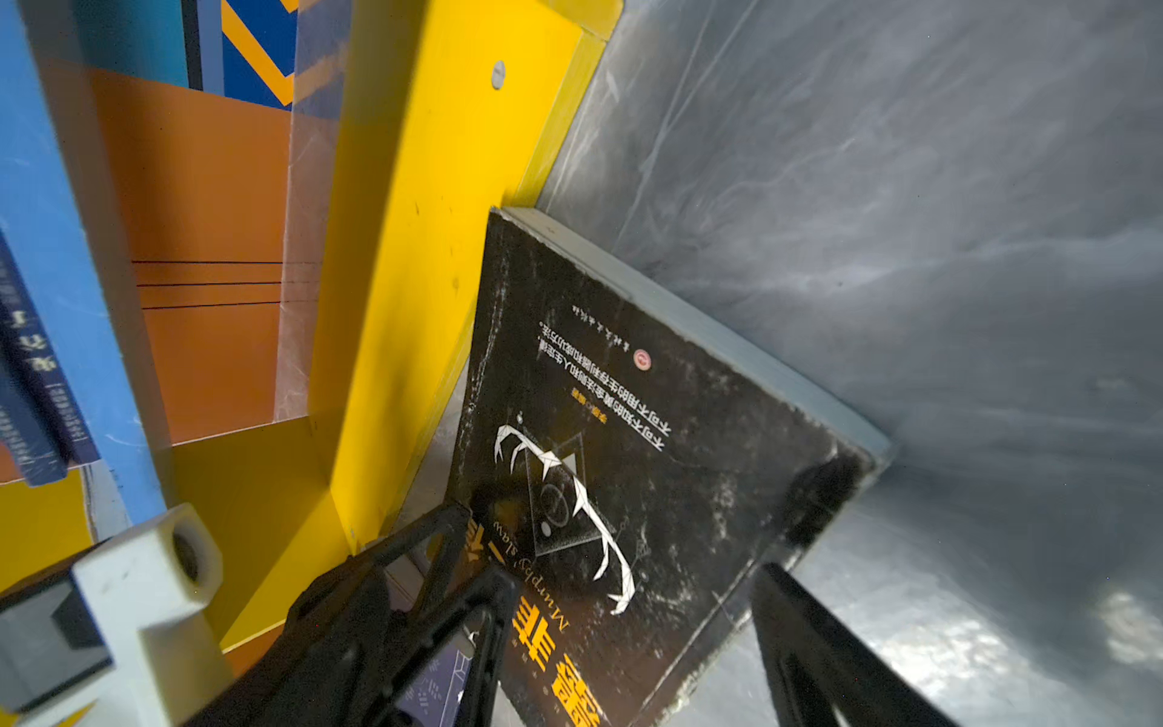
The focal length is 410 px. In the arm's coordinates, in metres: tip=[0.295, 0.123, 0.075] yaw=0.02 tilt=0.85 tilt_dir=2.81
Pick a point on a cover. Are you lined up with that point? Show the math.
Cover: pixel (661, 440)
Going straight down, the gripper lands at: (672, 504)
Error right in the image ≈ -0.006 m
Error up in the image ≈ 0.018 m
Image right, in the arm's axes = (cos(yaw), sin(yaw)) = (cos(0.02), sin(0.02)) = (1.000, 0.020)
Image up, in the arm's axes = (-sin(yaw), cos(yaw)) = (-0.020, 1.000)
Move = error right · image right + error up · image up = -0.006 · (1.000, 0.020) + 0.018 · (-0.020, 1.000) = (-0.006, 0.018) m
Goal = tip + move = (0.295, 0.123) + (-0.006, 0.018) = (0.289, 0.141) m
Distance to move = √((-0.006)² + 0.018²) = 0.019 m
Lined up (within 0.02 m)? 0.019 < 0.02, so yes
